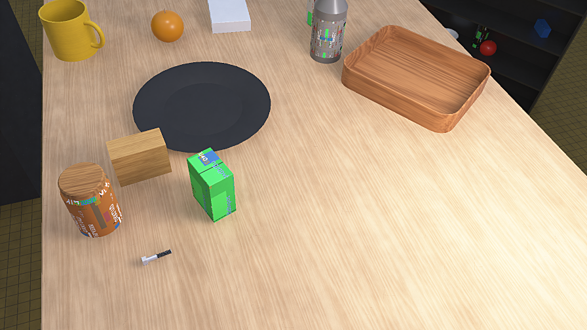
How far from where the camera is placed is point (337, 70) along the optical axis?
1.00 metres

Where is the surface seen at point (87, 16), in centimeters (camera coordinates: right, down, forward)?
(-41.9, -30.3, 94.9)

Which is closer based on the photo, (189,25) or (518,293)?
(518,293)

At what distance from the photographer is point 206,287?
66.0 cm

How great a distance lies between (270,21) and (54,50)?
476mm

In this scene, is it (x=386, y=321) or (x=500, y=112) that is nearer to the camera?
(x=386, y=321)

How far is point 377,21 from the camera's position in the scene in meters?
1.14

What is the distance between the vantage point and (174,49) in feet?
3.36

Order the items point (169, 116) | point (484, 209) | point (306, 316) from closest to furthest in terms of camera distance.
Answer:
point (306, 316) < point (484, 209) < point (169, 116)

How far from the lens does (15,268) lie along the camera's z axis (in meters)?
1.65

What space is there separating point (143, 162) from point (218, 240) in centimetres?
17.9

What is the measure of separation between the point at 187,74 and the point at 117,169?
0.29 m

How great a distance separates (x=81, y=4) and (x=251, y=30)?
14.23 inches

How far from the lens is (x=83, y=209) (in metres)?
0.64

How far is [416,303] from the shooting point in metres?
0.66

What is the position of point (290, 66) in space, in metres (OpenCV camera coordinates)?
(-0.006, -0.212, 1.004)

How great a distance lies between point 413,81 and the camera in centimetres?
98.6
